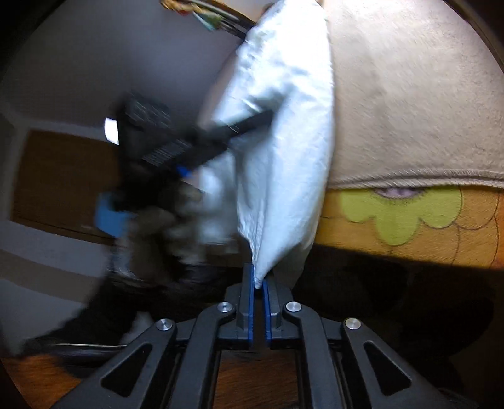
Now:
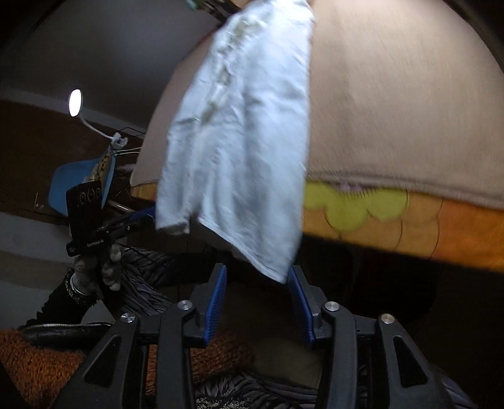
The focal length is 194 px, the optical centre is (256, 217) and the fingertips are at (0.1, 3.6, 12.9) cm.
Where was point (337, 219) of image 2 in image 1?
[387, 232]
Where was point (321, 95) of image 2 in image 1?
[350, 91]
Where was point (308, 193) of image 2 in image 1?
[352, 204]
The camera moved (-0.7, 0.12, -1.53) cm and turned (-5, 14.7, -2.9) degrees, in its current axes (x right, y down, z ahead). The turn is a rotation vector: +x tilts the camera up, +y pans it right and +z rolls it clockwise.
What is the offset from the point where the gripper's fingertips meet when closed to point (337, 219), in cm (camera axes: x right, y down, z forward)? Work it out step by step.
Same point in image 1: (387, 232)
Lens distortion: too large to triangulate
Depth ≈ 12.3 cm
Right of the camera ≈ 5.5 cm
Down from the camera ≈ 0.1 cm
Offset = (right, down, depth) − fingertips = (5.5, 0.1, 12.3) − (0.1, 3.6, 12.9) = (5.4, -3.5, -0.6) cm
Between the fingers? no
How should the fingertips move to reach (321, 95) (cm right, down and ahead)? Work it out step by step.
Same point in image 1: (350, 91)
Lens distortion: too large to triangulate
Depth ≈ 13.8 cm
Right of the camera ≈ 5.7 cm
Down from the camera ≈ -10.7 cm
Offset = (right, down, depth) − fingertips = (5.7, -10.7, 13.8) − (0.1, 3.6, 12.9) = (5.6, -14.3, 0.9) cm
Between the fingers? no
